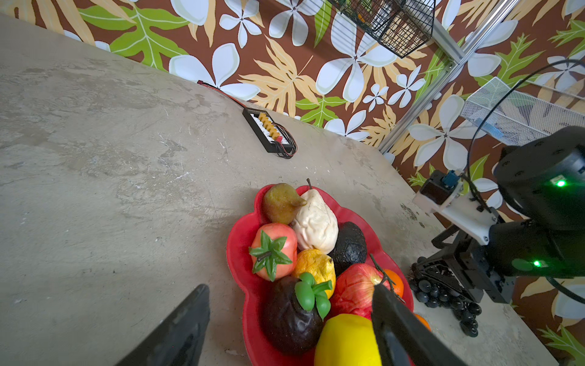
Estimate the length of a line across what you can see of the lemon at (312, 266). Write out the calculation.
True span ≈ 4.8 cm
Opposite edges: (297, 257), (335, 281)
Span in the image = sqrt((335 - 297)^2 + (281 - 257)^2) = 45 px
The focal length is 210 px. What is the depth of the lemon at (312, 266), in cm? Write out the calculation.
Depth = focal length * true span / span in the image = 210 * 4.8 / 45 = 22.4 cm
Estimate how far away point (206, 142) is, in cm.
37.0
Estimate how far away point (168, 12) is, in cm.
43.4
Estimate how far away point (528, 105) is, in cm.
57.5
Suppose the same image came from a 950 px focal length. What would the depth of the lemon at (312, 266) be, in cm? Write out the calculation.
Depth = focal length * true span / span in the image = 950 * 4.8 / 45 = 101.3 cm
